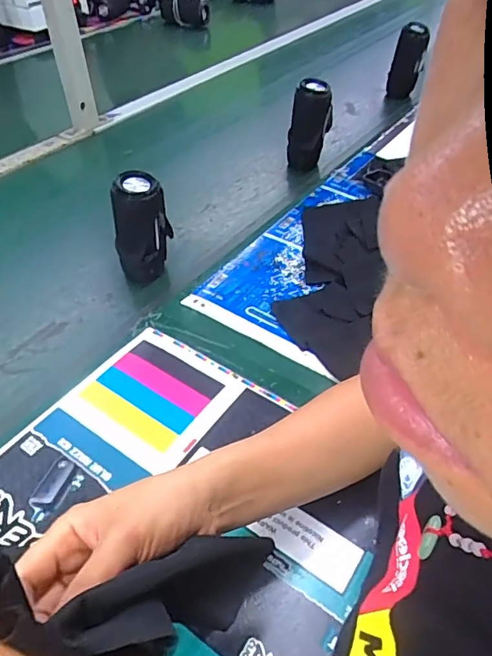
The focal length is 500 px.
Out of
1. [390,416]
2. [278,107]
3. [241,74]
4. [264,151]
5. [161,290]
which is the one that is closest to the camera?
[390,416]

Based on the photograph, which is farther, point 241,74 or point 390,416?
point 241,74

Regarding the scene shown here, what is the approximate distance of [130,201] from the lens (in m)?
0.612

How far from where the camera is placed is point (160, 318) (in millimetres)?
636

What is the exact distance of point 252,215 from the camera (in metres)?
0.803

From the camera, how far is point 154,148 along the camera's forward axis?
3.198 feet

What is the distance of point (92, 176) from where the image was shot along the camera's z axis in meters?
0.920

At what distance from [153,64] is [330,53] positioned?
63.4cm

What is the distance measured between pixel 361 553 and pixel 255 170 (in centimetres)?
68.1

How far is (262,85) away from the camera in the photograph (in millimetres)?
1161

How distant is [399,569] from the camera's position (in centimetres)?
27.5

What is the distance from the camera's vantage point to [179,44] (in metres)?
1.515

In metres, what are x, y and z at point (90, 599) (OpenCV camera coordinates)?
(-0.076, 0.132, 0.244)

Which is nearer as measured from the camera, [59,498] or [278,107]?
[59,498]

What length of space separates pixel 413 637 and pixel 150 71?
1738mm

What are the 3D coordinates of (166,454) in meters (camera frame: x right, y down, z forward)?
(-0.079, 0.127, 0.502)

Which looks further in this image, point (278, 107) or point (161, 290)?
point (278, 107)

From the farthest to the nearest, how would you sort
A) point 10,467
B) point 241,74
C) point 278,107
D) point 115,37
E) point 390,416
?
point 115,37 > point 241,74 > point 278,107 > point 10,467 > point 390,416

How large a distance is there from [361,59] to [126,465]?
3.754 feet

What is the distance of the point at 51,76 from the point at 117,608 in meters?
1.517

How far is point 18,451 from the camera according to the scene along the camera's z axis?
0.504 meters

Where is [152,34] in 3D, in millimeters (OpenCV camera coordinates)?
(-278, -868, 1482)

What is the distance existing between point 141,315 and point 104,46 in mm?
1156
